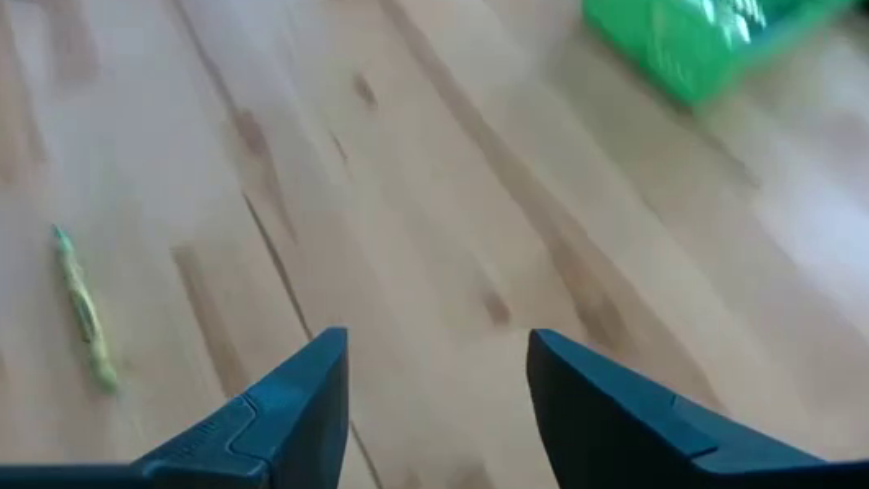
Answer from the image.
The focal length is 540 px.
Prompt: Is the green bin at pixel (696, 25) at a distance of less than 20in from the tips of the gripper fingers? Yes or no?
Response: Yes

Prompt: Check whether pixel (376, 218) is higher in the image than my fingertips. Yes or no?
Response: Yes

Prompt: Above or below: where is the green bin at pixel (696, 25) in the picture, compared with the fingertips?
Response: Above

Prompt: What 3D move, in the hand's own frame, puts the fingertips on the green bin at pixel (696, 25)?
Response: Right by 4.9in, up by 2.9in, forward by 6.7in

